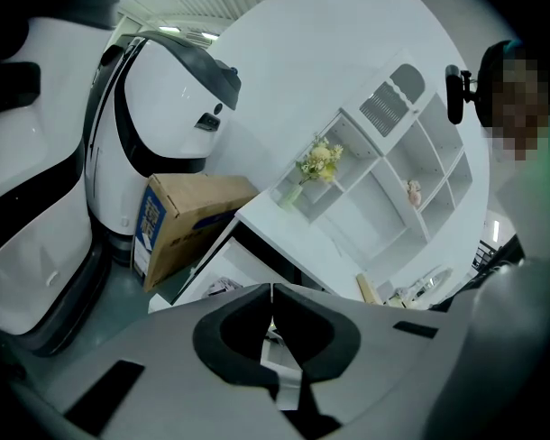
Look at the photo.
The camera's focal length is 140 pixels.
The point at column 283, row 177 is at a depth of 26.6 inches.
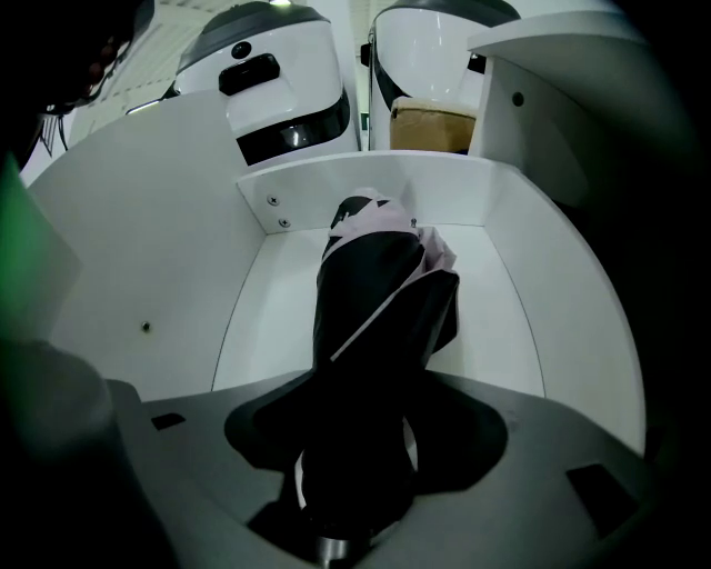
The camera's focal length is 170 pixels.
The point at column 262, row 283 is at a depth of 6.7 inches.
